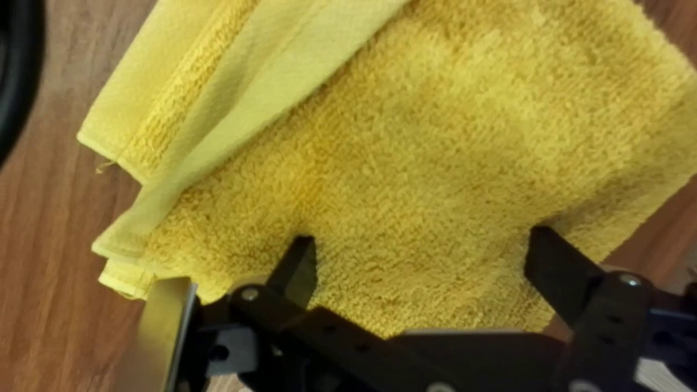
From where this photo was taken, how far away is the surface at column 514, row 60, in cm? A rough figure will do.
13 centimetres.
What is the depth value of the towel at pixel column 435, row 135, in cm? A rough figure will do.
14 centimetres.
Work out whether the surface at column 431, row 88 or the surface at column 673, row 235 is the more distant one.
The surface at column 673, row 235.
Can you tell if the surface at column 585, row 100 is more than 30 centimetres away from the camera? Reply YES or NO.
NO.
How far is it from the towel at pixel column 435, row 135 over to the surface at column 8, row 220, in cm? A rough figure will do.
17 centimetres.
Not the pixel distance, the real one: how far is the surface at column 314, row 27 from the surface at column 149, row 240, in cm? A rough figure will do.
10 centimetres.
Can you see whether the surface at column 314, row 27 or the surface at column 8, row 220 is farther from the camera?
The surface at column 8, row 220.
